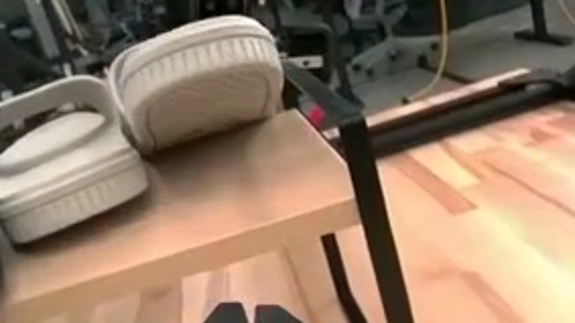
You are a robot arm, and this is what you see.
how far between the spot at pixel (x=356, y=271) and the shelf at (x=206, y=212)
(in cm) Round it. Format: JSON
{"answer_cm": 25}

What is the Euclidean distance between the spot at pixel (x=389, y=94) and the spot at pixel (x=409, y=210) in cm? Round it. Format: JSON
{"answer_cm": 427}

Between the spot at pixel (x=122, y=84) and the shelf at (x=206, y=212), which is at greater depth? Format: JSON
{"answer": "spot at pixel (x=122, y=84)"}

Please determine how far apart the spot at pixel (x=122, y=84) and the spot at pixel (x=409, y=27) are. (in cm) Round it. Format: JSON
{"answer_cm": 541}

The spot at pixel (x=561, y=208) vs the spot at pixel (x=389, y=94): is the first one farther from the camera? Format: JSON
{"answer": false}

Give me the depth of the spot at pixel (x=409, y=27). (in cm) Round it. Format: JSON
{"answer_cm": 557}

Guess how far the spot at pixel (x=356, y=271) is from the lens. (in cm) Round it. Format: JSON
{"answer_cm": 53}

